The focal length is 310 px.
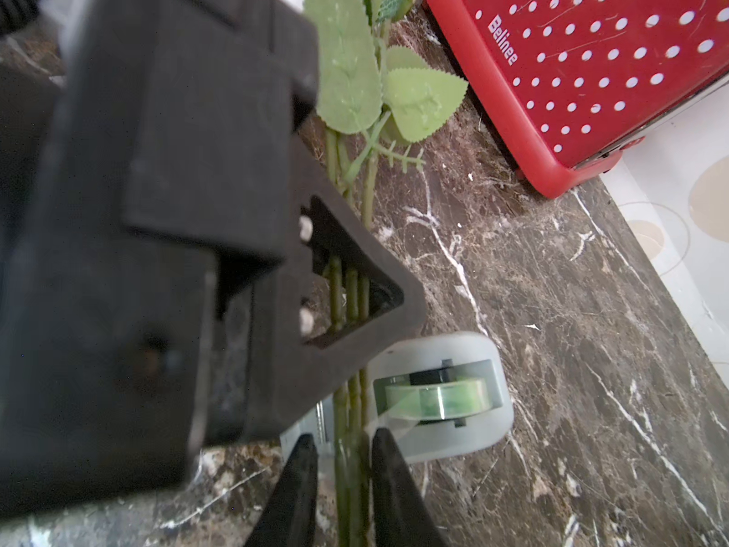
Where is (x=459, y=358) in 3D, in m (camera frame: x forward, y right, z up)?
(0.162, 0.049, -0.041)

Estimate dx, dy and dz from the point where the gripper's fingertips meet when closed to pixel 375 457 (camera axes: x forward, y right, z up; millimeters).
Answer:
(-9, 9, 2)

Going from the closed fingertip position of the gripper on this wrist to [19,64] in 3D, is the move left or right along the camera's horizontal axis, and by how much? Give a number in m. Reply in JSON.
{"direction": "left", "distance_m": 0.174}

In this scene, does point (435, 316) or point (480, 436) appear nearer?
point (480, 436)

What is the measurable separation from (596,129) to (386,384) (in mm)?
267

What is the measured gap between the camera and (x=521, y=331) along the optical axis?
0.265 metres

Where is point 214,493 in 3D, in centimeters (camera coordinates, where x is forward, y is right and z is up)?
(13.6, -6.9, -9.4)

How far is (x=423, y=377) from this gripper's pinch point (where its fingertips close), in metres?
0.068

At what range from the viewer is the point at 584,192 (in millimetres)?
390

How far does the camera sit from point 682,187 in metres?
0.409

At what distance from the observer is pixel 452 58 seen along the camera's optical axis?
13.51 inches

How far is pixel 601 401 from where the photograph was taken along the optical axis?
0.936ft

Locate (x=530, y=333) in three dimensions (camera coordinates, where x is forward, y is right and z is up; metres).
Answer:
(0.269, 0.139, -0.047)

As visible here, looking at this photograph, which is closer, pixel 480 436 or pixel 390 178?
pixel 480 436

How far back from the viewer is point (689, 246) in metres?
0.422

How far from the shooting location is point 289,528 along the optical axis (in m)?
0.060

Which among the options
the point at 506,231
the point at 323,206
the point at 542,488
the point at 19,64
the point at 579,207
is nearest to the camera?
the point at 323,206

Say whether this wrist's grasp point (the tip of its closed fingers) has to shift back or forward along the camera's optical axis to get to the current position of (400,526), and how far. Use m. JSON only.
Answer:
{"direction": "back", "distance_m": 0.033}

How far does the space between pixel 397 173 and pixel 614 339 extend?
0.271 meters

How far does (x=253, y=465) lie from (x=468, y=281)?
0.630 ft

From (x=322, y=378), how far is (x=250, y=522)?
12.2 cm

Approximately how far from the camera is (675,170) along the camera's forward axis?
40.8 centimetres

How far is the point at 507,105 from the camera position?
30.0cm

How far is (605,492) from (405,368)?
0.741 feet

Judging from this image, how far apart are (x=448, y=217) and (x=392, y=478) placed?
0.221 m

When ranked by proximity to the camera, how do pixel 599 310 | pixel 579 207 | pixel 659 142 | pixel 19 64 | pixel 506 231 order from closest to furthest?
1. pixel 19 64
2. pixel 506 231
3. pixel 599 310
4. pixel 579 207
5. pixel 659 142
